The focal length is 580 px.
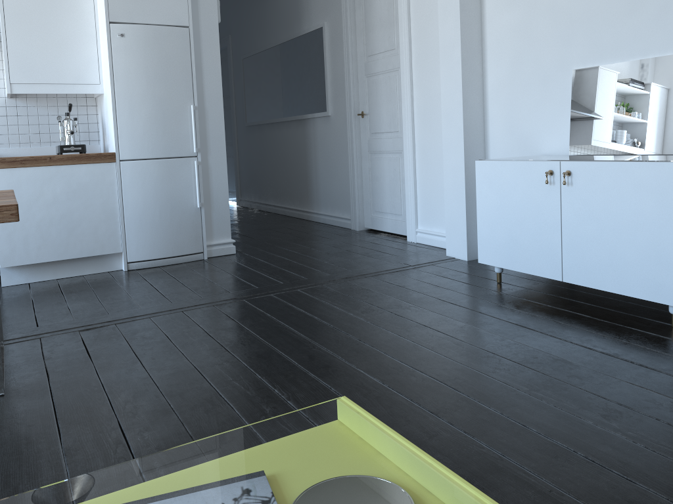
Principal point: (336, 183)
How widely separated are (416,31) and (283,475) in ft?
22.4

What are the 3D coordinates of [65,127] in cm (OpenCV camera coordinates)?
(-206, -42, 439)

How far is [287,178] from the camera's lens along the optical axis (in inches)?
276

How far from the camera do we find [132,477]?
23.7ft

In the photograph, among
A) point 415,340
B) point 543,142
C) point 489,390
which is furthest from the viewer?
point 543,142

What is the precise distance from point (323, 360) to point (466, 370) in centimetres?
57

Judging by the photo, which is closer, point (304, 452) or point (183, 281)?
point (183, 281)

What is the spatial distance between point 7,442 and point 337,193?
4373mm

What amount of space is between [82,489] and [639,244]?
23.3 feet

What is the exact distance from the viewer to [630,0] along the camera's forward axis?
10.1 ft

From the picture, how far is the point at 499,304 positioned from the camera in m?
2.99

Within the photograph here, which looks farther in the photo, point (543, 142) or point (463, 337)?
point (543, 142)

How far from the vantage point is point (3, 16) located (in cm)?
409

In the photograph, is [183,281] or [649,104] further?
[183,281]

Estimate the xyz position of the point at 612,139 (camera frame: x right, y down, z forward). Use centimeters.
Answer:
(152, -24, 320)

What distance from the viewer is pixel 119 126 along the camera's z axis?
420 centimetres

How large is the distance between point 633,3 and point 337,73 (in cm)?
314

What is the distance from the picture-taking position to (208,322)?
115 inches

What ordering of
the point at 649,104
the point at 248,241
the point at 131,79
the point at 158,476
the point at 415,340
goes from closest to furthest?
the point at 415,340, the point at 649,104, the point at 131,79, the point at 248,241, the point at 158,476

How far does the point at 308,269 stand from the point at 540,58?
2.07 m

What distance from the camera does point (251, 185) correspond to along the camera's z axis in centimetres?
807

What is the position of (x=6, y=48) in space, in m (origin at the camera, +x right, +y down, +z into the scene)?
(-2.53, -1.03, 4.43)

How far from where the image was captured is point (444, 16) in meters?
4.07
